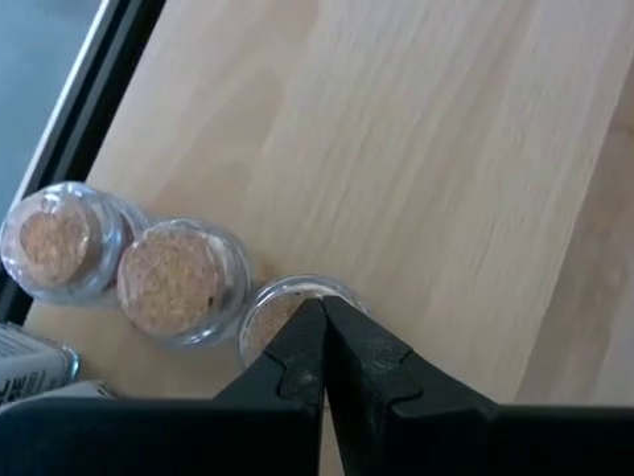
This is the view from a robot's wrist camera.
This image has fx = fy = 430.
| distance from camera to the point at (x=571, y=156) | 7 inches |
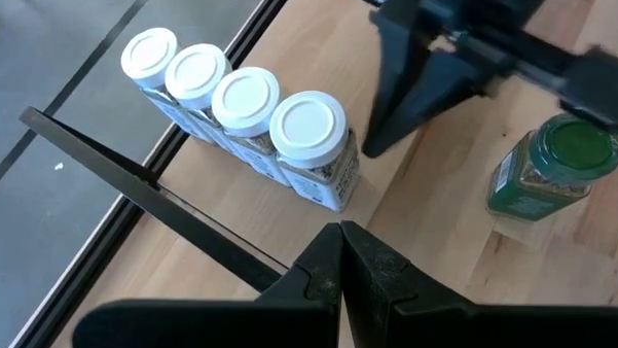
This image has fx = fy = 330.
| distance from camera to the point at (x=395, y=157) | 11 inches |
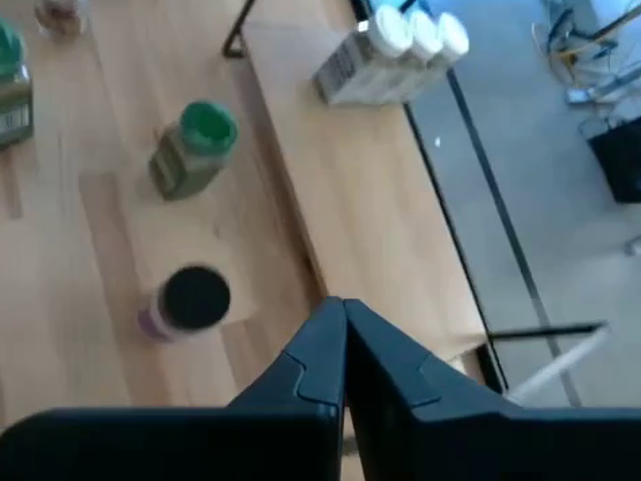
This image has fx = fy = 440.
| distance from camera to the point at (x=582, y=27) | 114 inches |
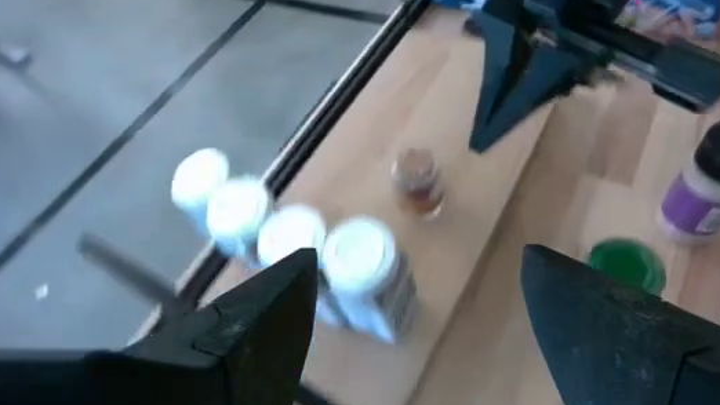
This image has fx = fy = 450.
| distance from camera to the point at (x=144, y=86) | 83 inches |
